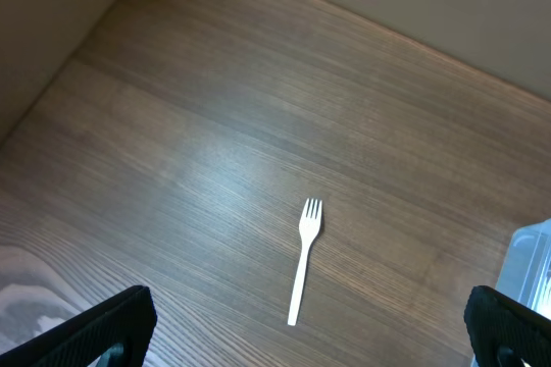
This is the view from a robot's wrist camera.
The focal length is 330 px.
### Are my fingertips within 0.83 m of the white handle seen at column 298, row 285? Reply YES or NO.
YES

### Does the white fork seen at column 311, row 213 lie closer than 0.8 m to the tips of the claw? Reply YES or NO.
YES

